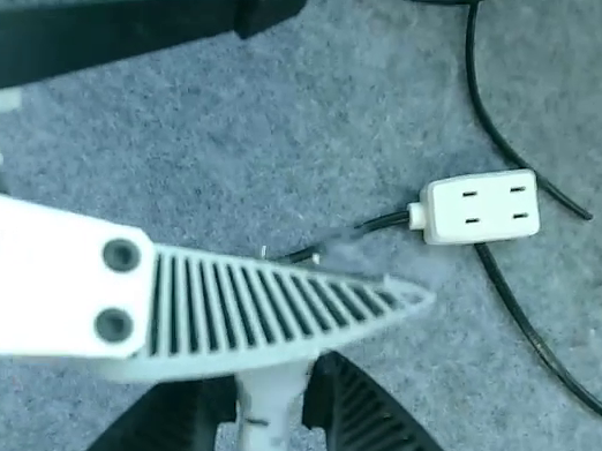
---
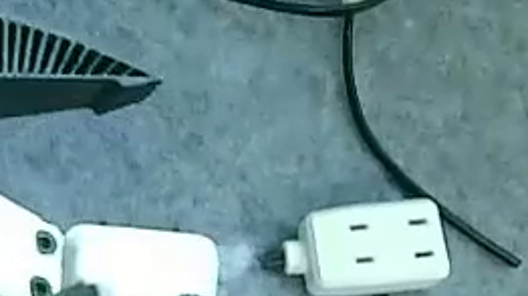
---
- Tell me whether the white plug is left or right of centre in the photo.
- Left.
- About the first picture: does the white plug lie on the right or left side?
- Right.
